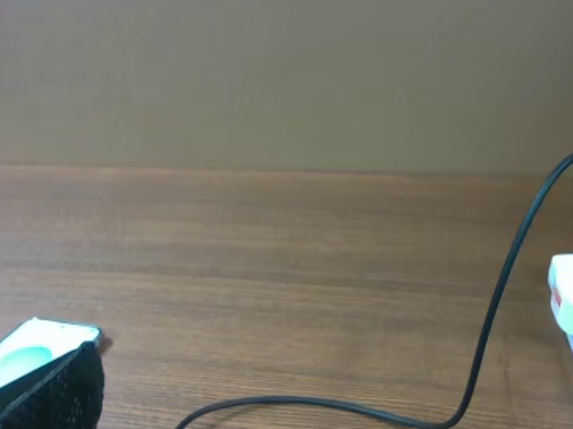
what sideways move puts the gripper in line with the phone at pixel (x=41, y=339) (m)? A rough figure will do. Answer: 0.22 m left
Forward distance along the approach axis, fingertips to the phone at pixel (x=41, y=339) (m)? A rough figure will do. Answer: roughly 0.21 m
